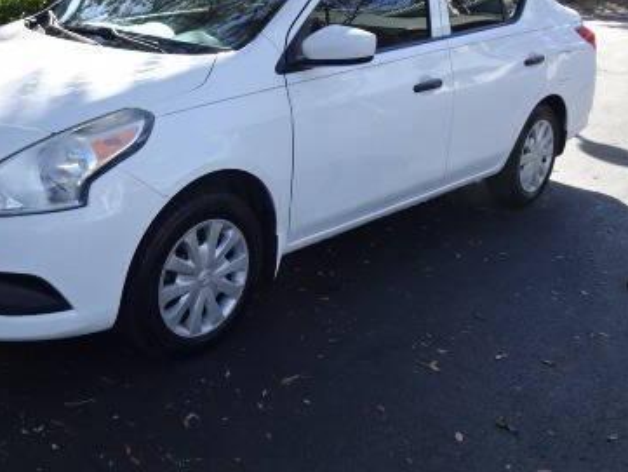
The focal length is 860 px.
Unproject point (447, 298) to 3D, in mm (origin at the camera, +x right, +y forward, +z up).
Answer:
(643, 4314, -299)

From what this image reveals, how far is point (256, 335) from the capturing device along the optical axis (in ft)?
12.4

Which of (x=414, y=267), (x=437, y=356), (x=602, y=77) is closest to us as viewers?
(x=437, y=356)

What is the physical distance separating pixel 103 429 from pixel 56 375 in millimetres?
419

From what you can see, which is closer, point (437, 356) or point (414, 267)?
point (437, 356)

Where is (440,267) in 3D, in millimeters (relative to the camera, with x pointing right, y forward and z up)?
(664, 4676, -160)

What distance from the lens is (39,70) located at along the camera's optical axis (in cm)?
335

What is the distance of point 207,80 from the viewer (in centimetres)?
329

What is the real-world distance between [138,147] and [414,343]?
61.1 inches

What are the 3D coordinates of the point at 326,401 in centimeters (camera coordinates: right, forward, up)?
(4, 335, -62)

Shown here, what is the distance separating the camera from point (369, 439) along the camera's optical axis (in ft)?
10.3

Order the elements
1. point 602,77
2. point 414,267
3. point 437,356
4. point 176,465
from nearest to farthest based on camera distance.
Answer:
point 176,465 < point 437,356 < point 414,267 < point 602,77

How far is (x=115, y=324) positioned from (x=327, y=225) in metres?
1.18

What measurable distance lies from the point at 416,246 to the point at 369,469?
212 centimetres

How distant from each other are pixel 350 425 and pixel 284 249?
896 millimetres

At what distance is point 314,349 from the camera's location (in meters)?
3.72

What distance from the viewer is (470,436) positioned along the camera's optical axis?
3.22m

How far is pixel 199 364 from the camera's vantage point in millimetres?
3495

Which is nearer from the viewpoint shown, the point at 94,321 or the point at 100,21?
the point at 94,321

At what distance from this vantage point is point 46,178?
287 cm

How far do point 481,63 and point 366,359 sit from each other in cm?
190

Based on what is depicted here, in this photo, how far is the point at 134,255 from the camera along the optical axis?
122 inches

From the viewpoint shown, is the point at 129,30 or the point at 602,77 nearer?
the point at 129,30
